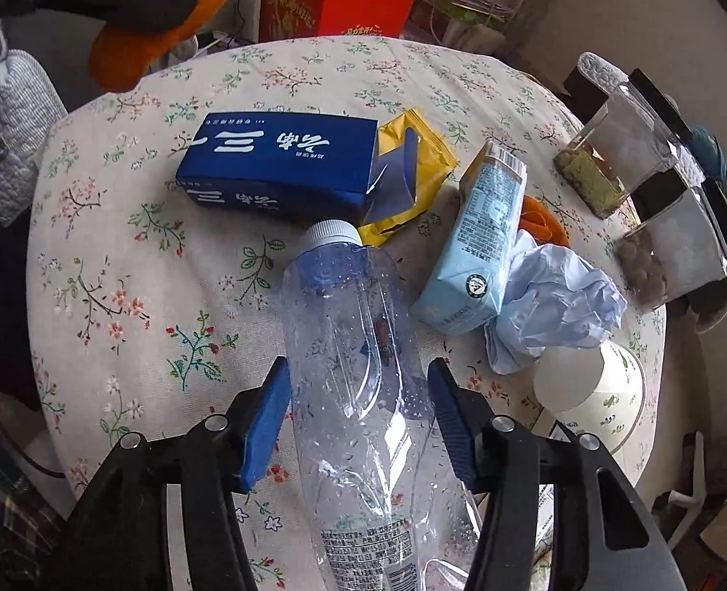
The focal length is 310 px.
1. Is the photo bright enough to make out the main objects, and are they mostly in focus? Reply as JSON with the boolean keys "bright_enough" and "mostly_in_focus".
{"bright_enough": true, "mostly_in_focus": true}
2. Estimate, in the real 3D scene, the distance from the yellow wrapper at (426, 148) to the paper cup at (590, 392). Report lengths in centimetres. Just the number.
19.4
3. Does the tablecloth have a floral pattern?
Yes, it does.
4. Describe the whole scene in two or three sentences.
A black gripper with blue pads reaches over a clear plastic bottle lying on a table with a flowered cloth. Around the bottle are a dark blue box, a yellow wrapper, a light blue drink carton, crumpled pale paper and a paper cup on its side. Clear containers with dark lids stand at the right edge of the table.
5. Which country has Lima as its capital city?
Peru
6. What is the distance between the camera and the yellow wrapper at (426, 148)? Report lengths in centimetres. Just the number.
20.5
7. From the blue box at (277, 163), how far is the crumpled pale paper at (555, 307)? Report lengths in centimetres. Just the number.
15.8
